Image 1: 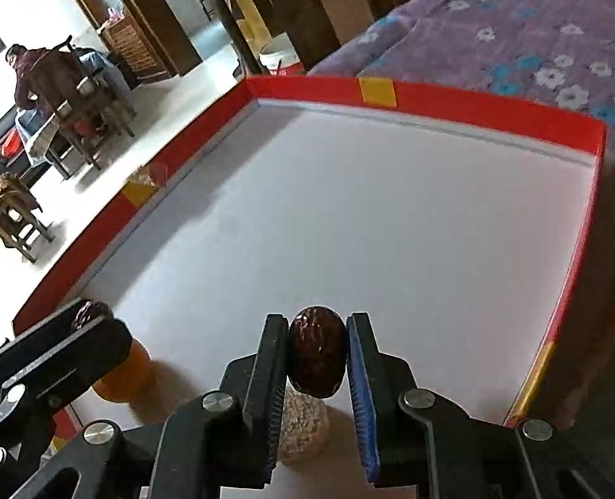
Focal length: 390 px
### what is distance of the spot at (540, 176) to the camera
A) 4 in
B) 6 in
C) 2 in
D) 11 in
B

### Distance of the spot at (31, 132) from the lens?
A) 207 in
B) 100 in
B

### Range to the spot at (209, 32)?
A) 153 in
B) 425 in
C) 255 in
A

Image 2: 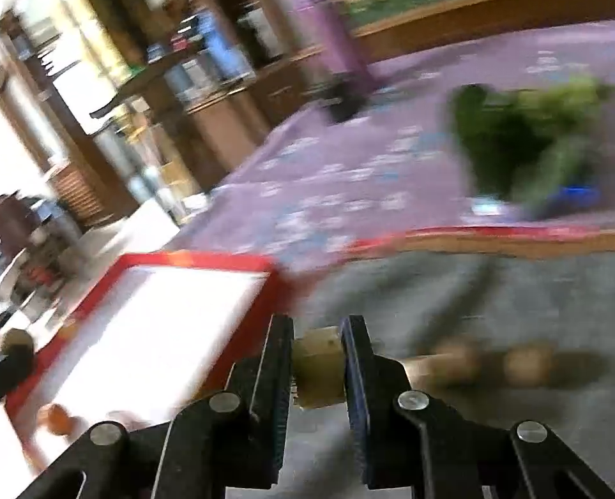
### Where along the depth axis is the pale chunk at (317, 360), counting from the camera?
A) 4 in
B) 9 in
A

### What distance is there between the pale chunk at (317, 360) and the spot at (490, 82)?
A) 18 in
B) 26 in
A

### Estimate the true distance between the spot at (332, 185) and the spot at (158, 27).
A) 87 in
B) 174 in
A

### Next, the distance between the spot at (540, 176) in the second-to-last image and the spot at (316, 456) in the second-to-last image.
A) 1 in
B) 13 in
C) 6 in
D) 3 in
C

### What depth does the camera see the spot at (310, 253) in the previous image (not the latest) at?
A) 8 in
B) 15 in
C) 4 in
A

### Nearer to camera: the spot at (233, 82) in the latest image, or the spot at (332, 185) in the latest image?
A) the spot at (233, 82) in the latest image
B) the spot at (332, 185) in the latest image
B

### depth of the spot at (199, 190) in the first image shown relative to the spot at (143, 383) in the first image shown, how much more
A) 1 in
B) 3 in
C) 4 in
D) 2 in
C

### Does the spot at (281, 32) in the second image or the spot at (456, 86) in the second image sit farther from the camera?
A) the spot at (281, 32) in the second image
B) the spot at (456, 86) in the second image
A

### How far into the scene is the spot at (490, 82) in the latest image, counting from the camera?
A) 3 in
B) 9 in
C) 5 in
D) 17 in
D

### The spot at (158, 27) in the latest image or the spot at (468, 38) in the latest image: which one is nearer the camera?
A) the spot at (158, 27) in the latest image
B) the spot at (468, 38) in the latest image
B

